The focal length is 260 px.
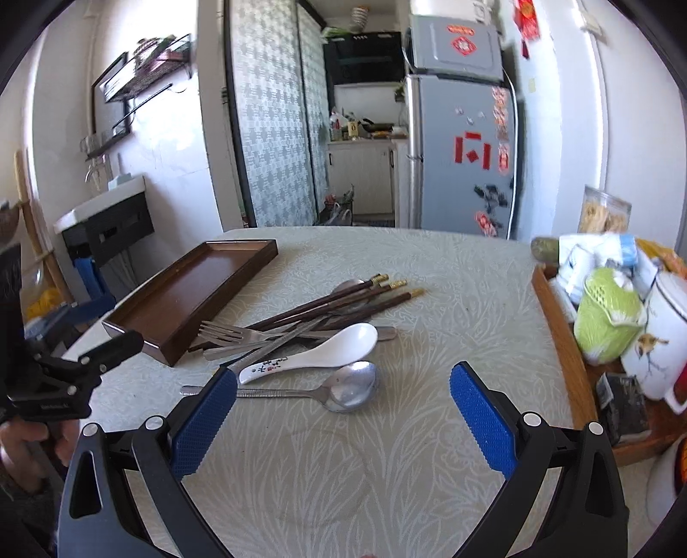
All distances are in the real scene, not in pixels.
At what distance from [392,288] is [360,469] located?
0.199 m

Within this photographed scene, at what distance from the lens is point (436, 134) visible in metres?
0.739

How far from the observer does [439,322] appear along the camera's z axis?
26.8 centimetres

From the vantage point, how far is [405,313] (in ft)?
0.937

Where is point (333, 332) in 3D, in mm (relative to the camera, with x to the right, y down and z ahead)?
(-9, 42, 258)

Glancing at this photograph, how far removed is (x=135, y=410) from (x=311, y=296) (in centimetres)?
25.2

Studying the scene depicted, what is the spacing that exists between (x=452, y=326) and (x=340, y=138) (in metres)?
2.235

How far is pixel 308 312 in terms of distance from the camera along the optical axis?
0.921ft

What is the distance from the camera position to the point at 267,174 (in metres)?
1.192

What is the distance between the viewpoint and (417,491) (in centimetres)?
12.8

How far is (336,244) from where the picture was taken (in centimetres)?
46.8

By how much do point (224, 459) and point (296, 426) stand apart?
64 millimetres

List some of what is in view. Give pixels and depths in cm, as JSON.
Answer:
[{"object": "tray", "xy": [179, 293], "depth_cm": 35.2}, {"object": "metal spoon", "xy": [352, 386], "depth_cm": 19.1}, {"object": "white spoon", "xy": [338, 343], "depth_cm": 24.0}]

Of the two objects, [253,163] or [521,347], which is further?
[253,163]

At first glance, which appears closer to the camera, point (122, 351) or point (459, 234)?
point (122, 351)

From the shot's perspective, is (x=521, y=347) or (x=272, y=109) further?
(x=272, y=109)

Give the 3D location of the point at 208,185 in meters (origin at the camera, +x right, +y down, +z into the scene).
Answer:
(-0.451, -0.350, 0.753)

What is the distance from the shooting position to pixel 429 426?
17.0 centimetres
